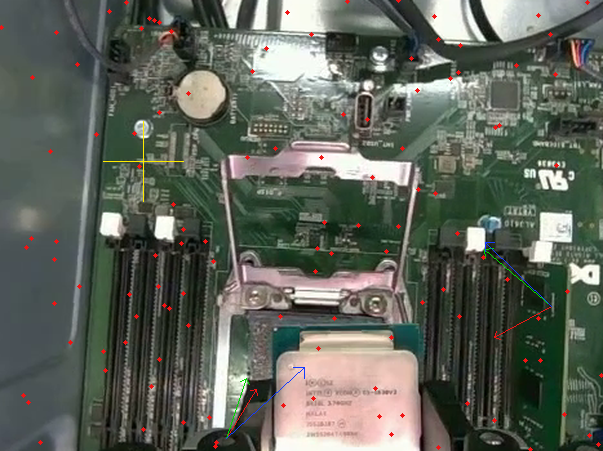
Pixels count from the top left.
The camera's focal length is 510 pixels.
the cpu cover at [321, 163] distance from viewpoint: 20.2 centimetres
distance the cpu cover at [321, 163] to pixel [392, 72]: 4.8 centimetres
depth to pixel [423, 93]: 20.6 centimetres
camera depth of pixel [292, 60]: 20.8 centimetres
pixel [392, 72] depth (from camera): 20.6 centimetres
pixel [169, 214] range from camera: 20.8 centimetres
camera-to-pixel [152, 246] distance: 20.4 centimetres
